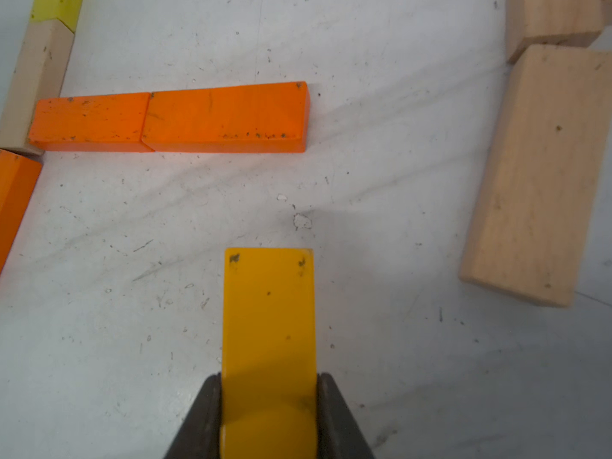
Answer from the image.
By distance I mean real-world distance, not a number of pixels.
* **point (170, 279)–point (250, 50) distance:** 126 millimeters
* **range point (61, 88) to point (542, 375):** 299 millimeters
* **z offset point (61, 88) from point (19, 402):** 40 millimeters
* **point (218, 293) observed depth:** 137 millimeters
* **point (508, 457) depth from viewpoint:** 112 millimeters
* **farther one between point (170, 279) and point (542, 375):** point (170, 279)
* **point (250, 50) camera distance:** 159 millimeters
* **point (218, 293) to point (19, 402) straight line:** 131 millimeters
